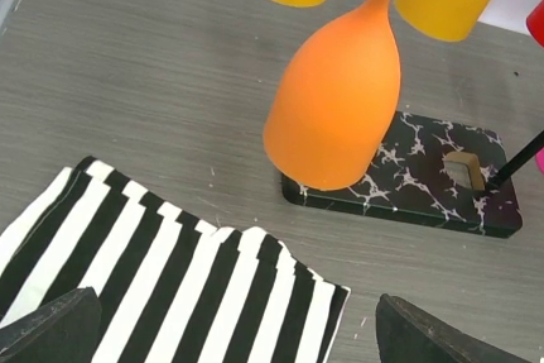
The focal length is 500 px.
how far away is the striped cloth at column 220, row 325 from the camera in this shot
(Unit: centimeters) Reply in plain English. The camera is separated from the striped cloth at column 220, row 325 by 41.1 cm.
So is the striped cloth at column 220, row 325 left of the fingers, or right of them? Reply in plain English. Measured against the claw, the striped cloth at column 220, row 325 lies left.
